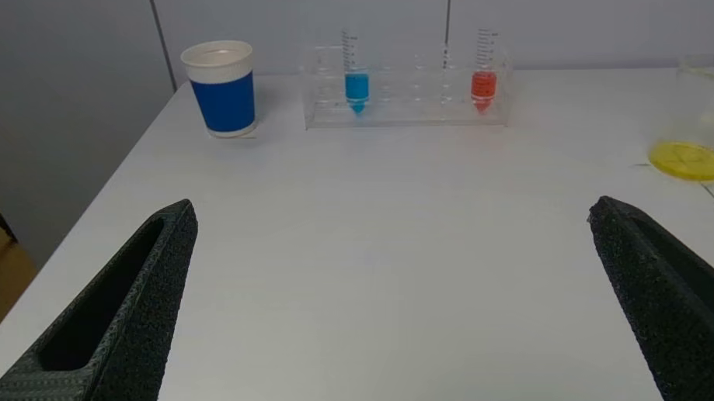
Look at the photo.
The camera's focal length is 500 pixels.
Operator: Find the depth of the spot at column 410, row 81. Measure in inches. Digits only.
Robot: 25.1
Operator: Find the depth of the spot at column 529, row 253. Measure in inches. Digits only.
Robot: 16.3
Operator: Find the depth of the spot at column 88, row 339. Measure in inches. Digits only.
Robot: 3.2
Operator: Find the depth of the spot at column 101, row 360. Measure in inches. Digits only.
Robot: 2.9
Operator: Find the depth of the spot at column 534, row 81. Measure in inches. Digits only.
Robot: 27.7
